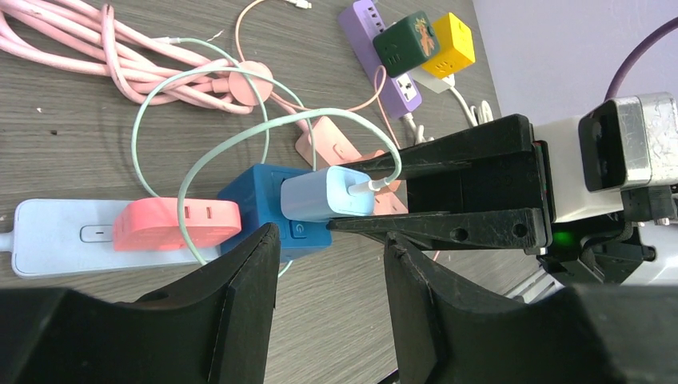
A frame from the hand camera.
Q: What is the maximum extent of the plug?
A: about 2.7 inches
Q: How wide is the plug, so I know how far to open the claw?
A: about 1.2 inches
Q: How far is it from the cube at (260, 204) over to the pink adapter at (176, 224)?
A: about 2.0 inches
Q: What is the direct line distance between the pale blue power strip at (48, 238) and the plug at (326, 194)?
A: about 6.3 inches
